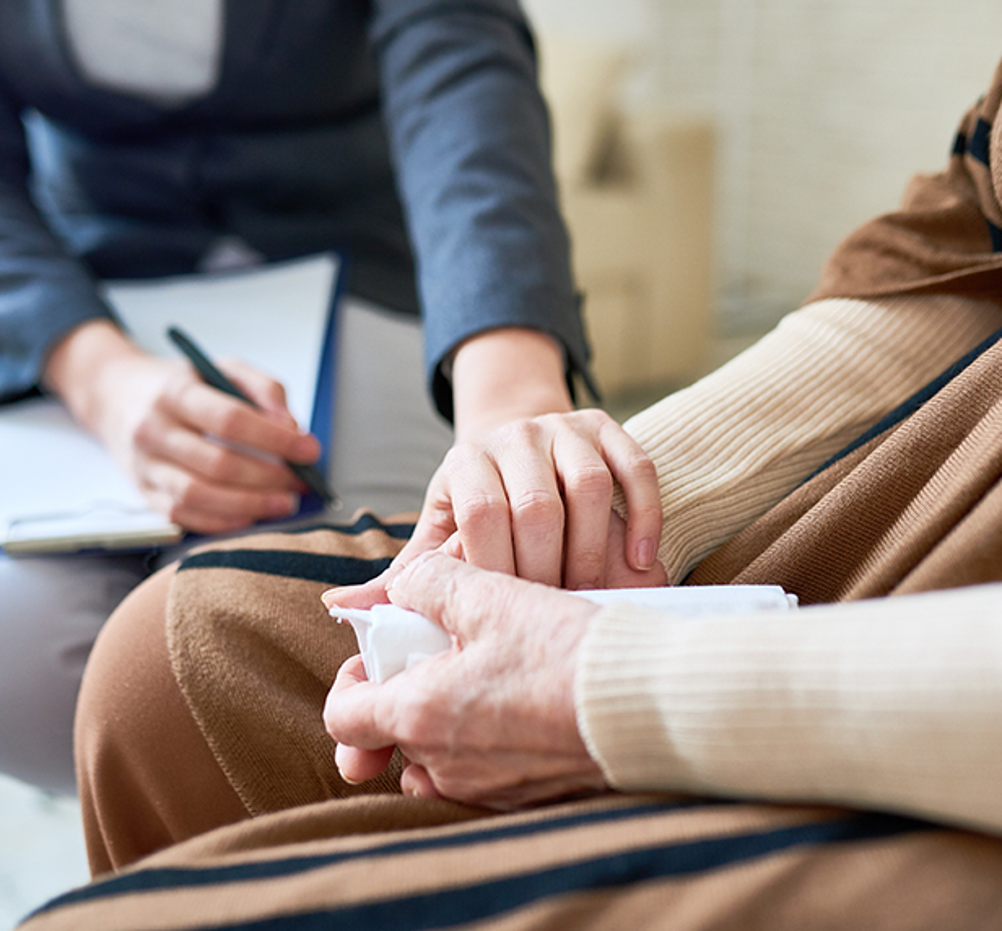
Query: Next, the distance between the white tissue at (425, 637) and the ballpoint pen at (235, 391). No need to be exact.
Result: Straight line: 29 cm.
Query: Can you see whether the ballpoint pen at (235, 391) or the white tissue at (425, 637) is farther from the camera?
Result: The ballpoint pen, I'd say.
